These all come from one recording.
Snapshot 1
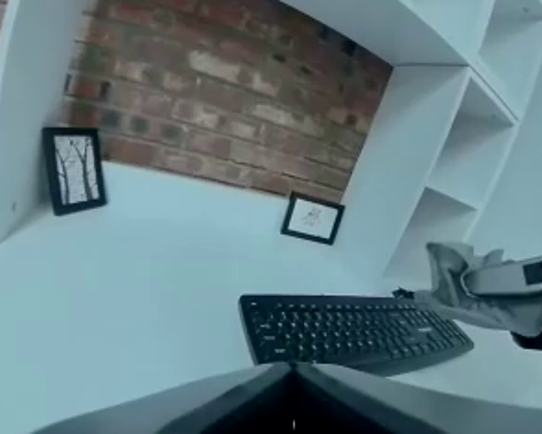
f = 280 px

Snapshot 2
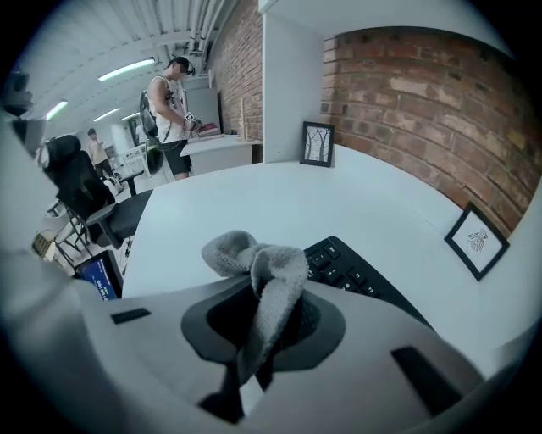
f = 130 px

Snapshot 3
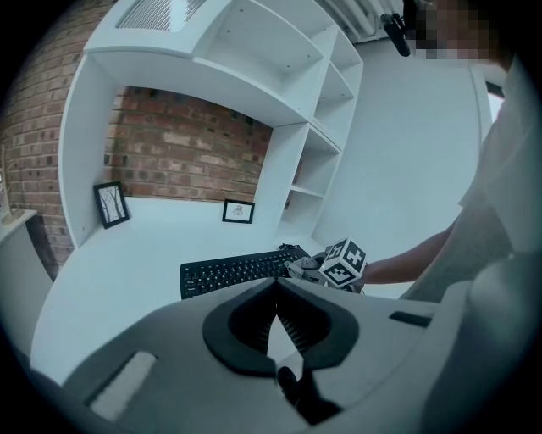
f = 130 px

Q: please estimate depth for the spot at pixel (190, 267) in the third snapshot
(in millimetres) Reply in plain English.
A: Looking through the camera, the spot at pixel (190, 267) in the third snapshot is about 274 millimeters away.
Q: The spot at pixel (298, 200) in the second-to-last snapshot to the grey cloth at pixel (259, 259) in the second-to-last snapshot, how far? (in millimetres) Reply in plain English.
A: The spot at pixel (298, 200) in the second-to-last snapshot and the grey cloth at pixel (259, 259) in the second-to-last snapshot sit about 185 millimeters from each other.
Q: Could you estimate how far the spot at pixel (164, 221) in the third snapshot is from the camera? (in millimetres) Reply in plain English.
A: From where the picture was taken, the spot at pixel (164, 221) in the third snapshot is about 437 millimeters away.
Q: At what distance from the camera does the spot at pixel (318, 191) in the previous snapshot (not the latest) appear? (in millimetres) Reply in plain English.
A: The spot at pixel (318, 191) in the previous snapshot (not the latest) has a depth from the camera of 284 millimeters.
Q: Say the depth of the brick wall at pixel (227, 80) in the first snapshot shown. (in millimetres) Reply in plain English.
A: The camera is separated from the brick wall at pixel (227, 80) in the first snapshot shown by 619 millimeters.
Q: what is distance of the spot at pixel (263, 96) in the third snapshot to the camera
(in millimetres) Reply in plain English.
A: The range from the camera to the spot at pixel (263, 96) in the third snapshot is 304 millimeters.
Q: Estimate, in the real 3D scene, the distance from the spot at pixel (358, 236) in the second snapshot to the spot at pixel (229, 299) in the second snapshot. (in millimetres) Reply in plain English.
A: Straight-line distance, the spot at pixel (358, 236) in the second snapshot to the spot at pixel (229, 299) in the second snapshot: 197 millimeters.
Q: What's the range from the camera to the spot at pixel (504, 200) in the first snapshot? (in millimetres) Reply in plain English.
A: The spot at pixel (504, 200) in the first snapshot has a depth from the camera of 653 millimeters.
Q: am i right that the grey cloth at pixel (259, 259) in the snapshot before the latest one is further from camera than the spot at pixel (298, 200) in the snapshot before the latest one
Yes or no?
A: No.
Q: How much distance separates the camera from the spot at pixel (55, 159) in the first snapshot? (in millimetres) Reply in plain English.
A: Measured from the camera, the spot at pixel (55, 159) in the first snapshot is 428 millimeters away.
